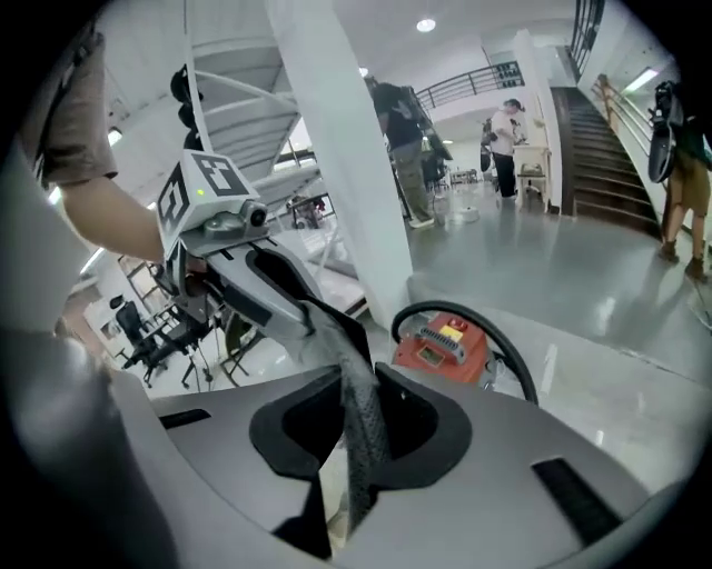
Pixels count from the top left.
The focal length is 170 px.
- Tell me how much more distant the surface at (397, 168) is than the surface at (464, 338).
- 100.6 cm
- Give me the depth of the black hose seen at (504, 341).
- 35.2 cm
- Please tell me the depth of the surface at (257, 209) as seen from the camera.
- 14.7 cm
- distance from camera to the red vacuum cleaner seen at (445, 343)?
- 35.7 cm
- From this vantage point, how far off is the surface at (413, 269)?
- 101.6 cm
- Which of the surface at (234, 246) and the surface at (457, 232) is the camera farther from?
- the surface at (457, 232)
- The surface at (316, 195) — depth?
- 285.1 cm
